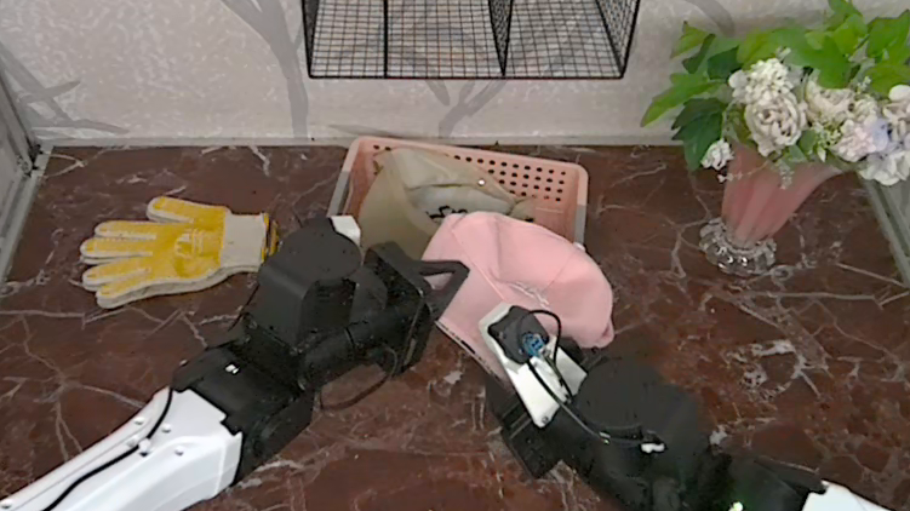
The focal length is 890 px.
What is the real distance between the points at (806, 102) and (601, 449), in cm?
47.5
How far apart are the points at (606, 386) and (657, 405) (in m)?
0.04
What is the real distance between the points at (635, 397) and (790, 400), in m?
0.52
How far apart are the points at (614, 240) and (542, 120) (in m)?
0.22
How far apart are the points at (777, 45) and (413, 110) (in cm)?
50.3
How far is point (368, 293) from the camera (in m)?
0.70
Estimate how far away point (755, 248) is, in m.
1.09
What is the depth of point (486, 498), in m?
0.91
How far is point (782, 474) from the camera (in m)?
0.57
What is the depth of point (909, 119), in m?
0.85
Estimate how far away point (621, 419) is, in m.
0.56
